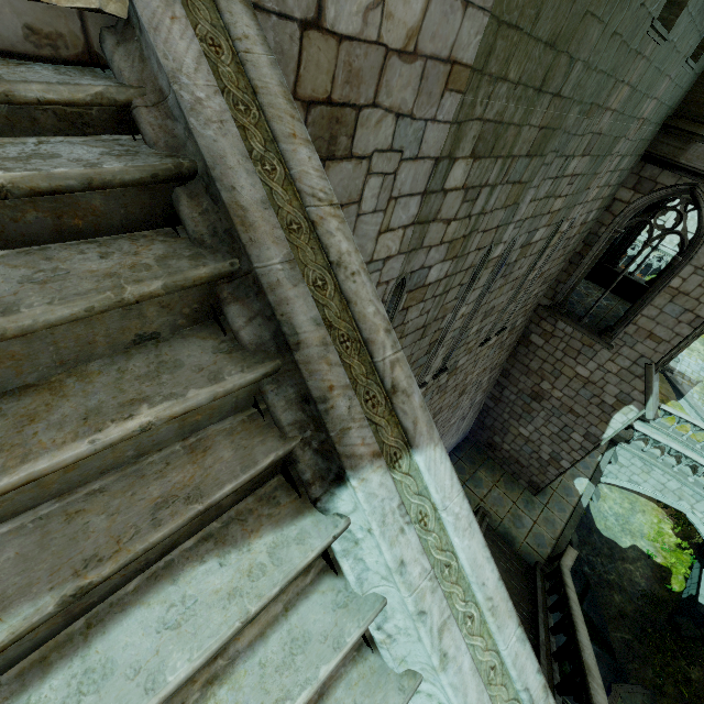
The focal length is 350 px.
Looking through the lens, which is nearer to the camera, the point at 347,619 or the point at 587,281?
the point at 347,619

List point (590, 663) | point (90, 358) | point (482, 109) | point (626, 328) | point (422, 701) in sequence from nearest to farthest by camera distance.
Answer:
point (90, 358) → point (422, 701) → point (482, 109) → point (590, 663) → point (626, 328)

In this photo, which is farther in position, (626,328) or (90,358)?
(626,328)

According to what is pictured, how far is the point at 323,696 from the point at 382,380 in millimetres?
1295

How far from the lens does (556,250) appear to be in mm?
9000

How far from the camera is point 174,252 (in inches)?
53.4

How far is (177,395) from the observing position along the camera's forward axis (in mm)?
1212

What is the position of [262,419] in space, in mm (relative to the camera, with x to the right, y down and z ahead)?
(-378, 285, 1483)

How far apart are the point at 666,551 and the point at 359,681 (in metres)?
29.1

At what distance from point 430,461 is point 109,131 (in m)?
1.94

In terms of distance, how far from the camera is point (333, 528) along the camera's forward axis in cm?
144

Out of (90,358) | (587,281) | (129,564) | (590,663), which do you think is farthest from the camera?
(587,281)

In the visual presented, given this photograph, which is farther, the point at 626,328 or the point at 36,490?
the point at 626,328

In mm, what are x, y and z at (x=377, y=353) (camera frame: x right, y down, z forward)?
(117, 7, 1595)

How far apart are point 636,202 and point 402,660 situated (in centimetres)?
1213

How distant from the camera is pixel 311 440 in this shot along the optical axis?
1.47 m

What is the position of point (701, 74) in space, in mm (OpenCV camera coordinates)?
(7829, -6226, 7891)

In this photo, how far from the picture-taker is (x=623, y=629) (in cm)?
1806

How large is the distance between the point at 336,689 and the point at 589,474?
1936cm

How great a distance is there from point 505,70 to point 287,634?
4374mm

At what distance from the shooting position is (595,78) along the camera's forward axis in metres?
4.49

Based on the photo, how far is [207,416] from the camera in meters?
1.35

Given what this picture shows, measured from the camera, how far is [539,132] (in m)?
4.38
